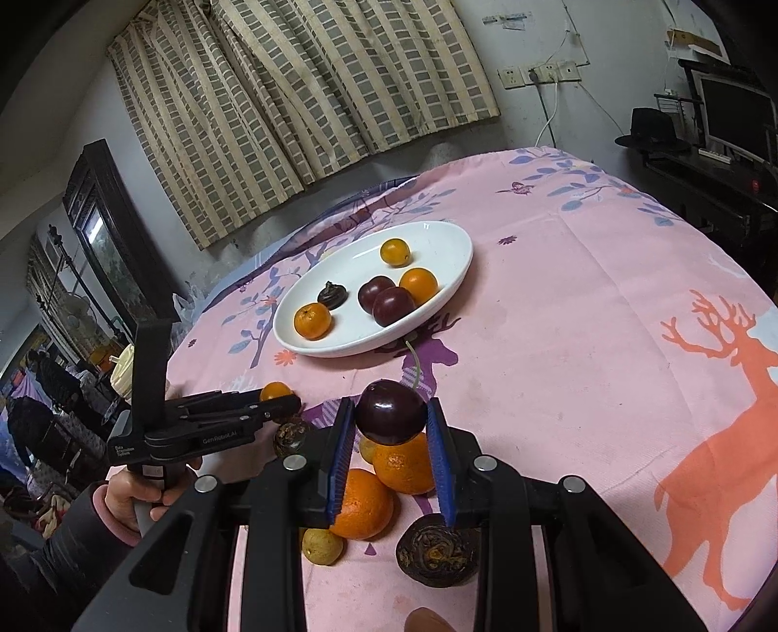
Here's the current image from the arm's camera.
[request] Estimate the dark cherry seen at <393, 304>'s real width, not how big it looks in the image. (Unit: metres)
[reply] 0.039 metres
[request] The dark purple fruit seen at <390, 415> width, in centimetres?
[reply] 2.9 centimetres
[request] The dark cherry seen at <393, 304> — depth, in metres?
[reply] 0.260 metres
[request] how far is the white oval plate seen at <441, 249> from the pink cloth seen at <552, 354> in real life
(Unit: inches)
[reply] 8.5 inches
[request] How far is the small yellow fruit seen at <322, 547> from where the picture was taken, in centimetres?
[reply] 13.9 centimetres
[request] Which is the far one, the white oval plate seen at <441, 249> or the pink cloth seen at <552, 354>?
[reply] The white oval plate
